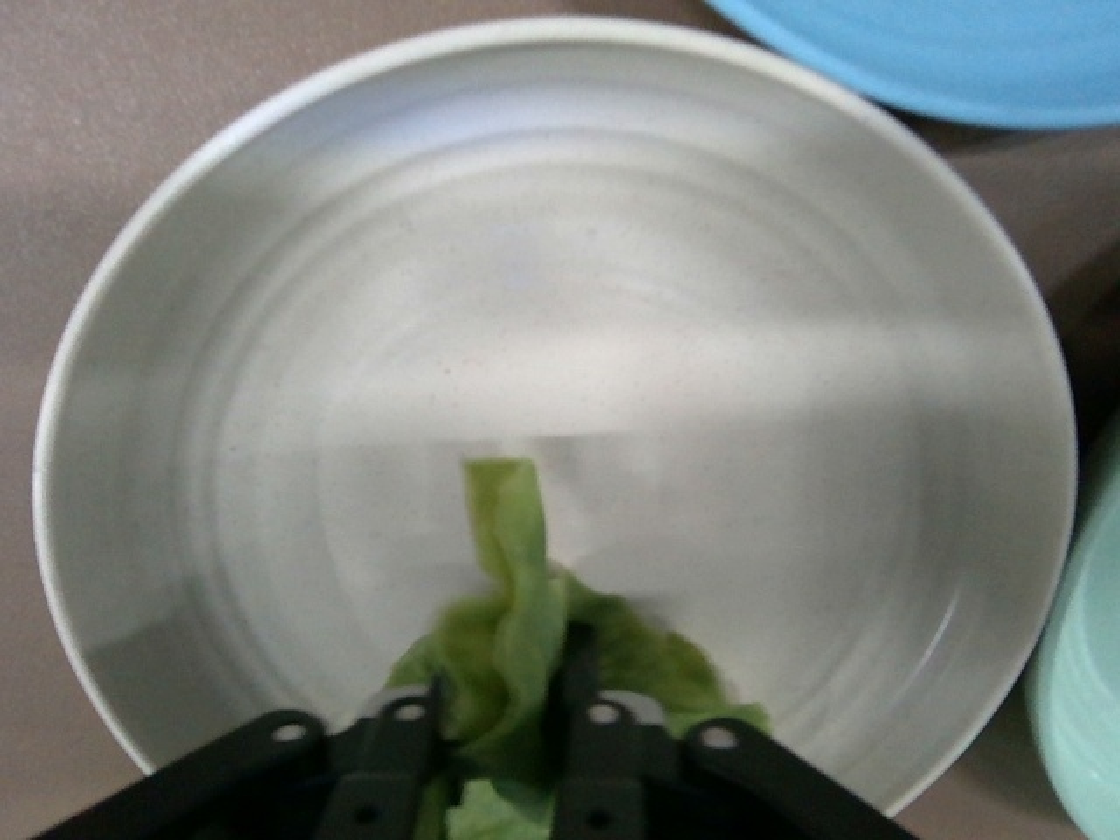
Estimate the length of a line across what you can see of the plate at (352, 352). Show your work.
Real size ≈ 18.8 cm
Edge pixels: (49, 373), (1073, 436)
Size in the image = √((1073 − 49)² + (436 − 373)²) = 1026 px
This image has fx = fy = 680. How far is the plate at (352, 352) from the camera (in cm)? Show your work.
Depth = focal length × real size ÷ size in the image = 680 × 18.8 ÷ 1026 = 12.5 cm
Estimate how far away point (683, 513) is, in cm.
14.7
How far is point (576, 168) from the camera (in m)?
0.121
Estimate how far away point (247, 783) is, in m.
0.101
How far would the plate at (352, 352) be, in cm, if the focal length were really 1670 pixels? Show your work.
Depth = focal length × real size ÷ size in the image = 1670 × 18.8 ÷ 1026 = 30.6 cm
